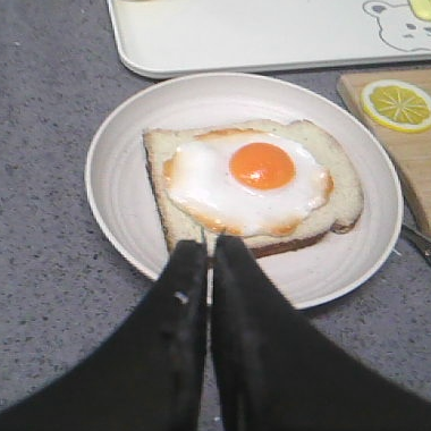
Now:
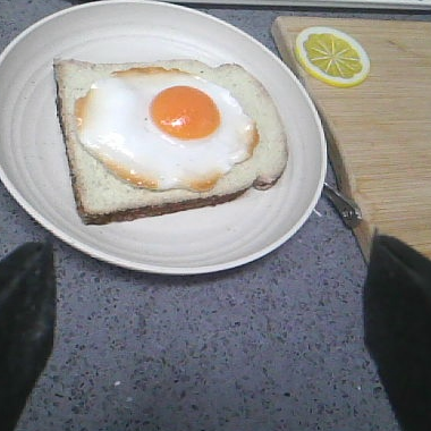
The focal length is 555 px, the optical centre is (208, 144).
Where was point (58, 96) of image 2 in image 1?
[148, 161]
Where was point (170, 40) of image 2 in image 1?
[243, 105]
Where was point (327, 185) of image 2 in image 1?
[406, 225]
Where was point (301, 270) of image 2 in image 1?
[387, 309]
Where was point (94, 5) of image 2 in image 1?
[175, 81]
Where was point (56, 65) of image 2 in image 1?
[145, 134]
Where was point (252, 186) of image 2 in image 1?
[331, 230]
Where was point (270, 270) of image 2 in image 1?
[356, 310]
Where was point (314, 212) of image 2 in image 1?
[395, 252]
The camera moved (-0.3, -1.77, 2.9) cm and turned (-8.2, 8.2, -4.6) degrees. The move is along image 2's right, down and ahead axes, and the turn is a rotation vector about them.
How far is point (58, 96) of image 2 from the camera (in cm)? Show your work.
Match in image 1: (148, 161)
Lens distortion: small
Without the rotation = (148, 161) rotated by (8.2, -8.2, 4.6) degrees = (67, 72)
Parallax in y = 72 - 96 = -24 px
Pixels from centre = 72 - 144 = -72 px
Depth = (focal length × move down - pixels from centre × move ahead) / parallax = (555 × (-1.77) - (-72) × 2.9) / (-24) = (-982.35 - (-208.8)) / (-24) = -773.55 / (-24) = 32.2 cm
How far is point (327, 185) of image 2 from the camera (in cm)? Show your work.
Match in image 1: (406, 225)
Lens distortion: small
Without the rotation = (406, 225) rotated by (8.2, -8.2, 4.6) degrees = (315, 155)
Parallax in y = 155 - 185 = -30 px
Pixels from centre = 155 - 144 = 11 px
Depth = (focal length × move down - pixels from centre × move ahead) / parallax = (555 × (-1.77) - 11 × 2.9) / (-30) = (-982.35 - 31.9) / (-30) = -1014.25 / (-30) = 33.8 cm
